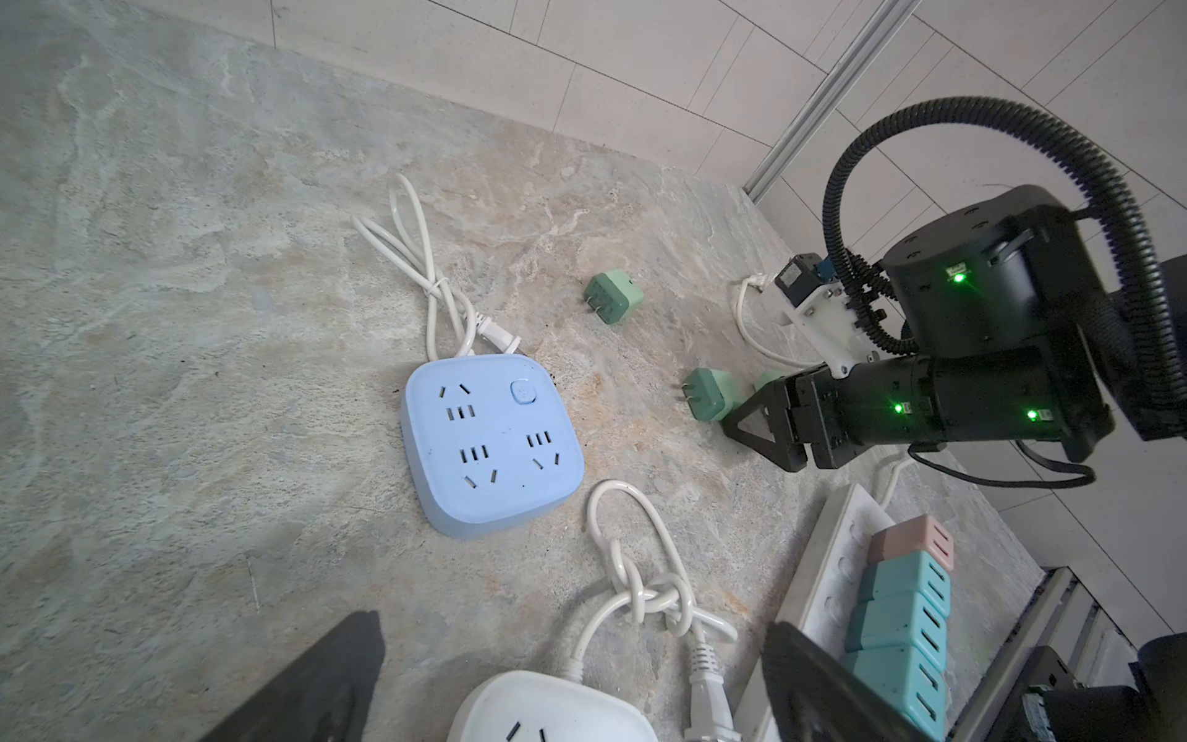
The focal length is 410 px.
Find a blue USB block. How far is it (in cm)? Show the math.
Pixel: (496, 462)
Endpoints: (464, 357), (515, 524)
Size in pixels = √((515 − 464)² + (524 − 357)²) = 175 px
Actual size ≈ 9.9 cm
Distance = focal length × actual size ÷ size in pixels = 410 × 9.9 ÷ 175 = 23.2 cm
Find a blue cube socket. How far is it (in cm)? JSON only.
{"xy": [912, 573], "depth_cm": 27.9}
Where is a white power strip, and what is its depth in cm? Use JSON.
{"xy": [822, 593], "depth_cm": 28.9}
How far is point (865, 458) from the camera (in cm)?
47.4
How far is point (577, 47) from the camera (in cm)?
53.4
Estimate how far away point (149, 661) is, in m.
0.159
